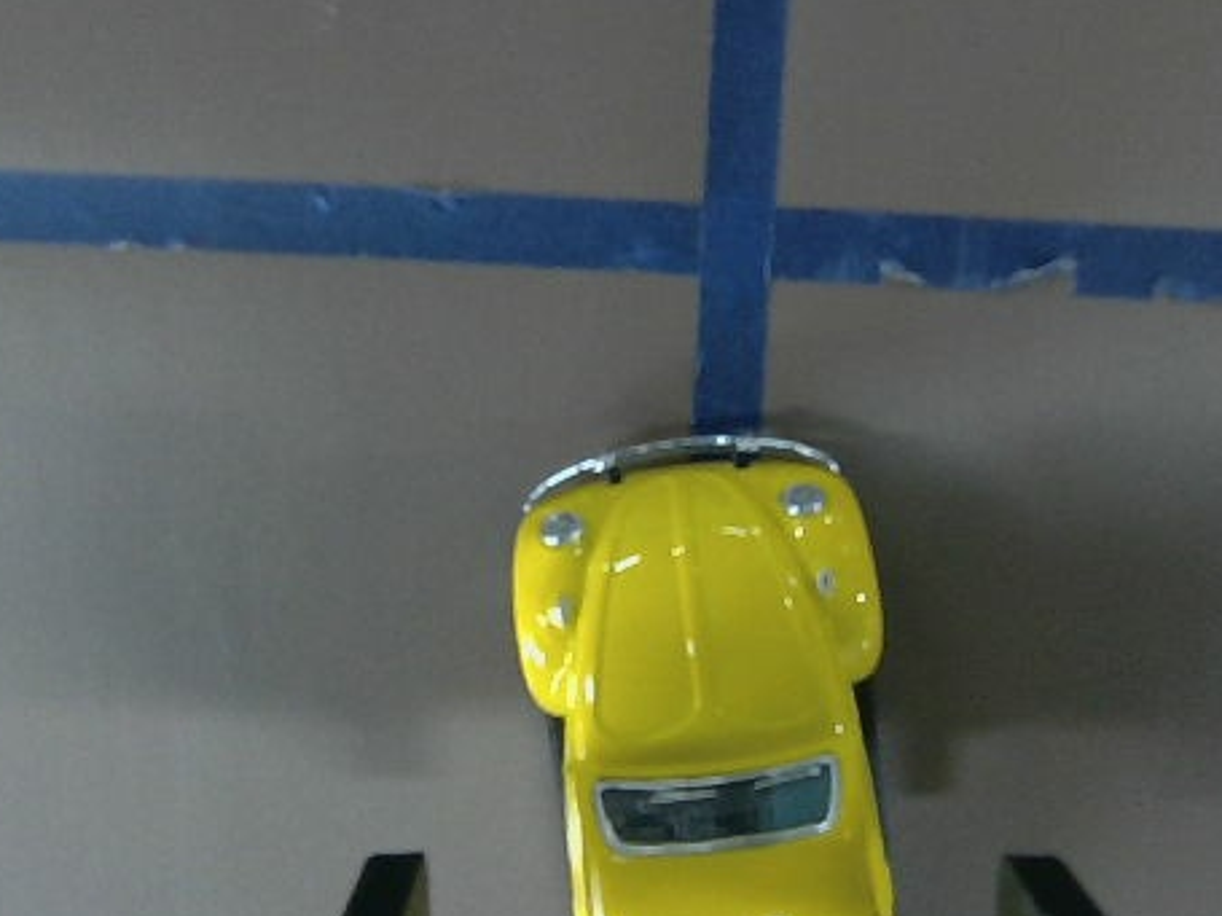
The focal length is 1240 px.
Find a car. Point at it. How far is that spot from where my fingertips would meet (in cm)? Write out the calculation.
Where the fingertips would meet: pixel (707, 910), depth: about 16.0 cm
Car: pixel (696, 581), depth: about 14.9 cm
Ahead = object depth - fingertip depth = 14.9 - 16.0 = -1.1 cm
Right of the fingertips: about -0.2 cm
Down from the fingertips: about -4.4 cm
Straight-line distance = sqrt(ahead^2 + right^2 + down^2) = sqrt((-1.1)^2 + (-0.2)^2 + (-4.4)^2) = 4.5 cm
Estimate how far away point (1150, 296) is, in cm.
17.0
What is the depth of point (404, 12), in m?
0.167
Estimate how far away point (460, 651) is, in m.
0.181
